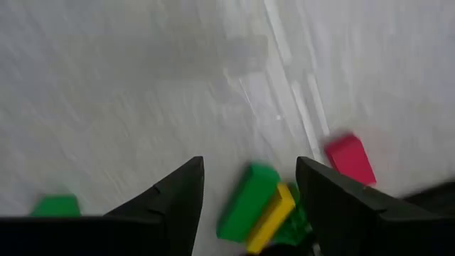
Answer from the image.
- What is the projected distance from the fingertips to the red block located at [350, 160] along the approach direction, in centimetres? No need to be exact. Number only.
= 10
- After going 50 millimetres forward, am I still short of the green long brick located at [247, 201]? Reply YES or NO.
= YES
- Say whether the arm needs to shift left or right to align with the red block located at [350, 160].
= right
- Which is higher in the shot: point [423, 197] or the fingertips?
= the fingertips
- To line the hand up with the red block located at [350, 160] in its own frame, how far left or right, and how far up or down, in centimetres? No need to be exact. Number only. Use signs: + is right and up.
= [11, -5]
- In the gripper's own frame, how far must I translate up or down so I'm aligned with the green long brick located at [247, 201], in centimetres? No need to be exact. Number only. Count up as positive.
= -9
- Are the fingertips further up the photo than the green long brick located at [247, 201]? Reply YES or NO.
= YES
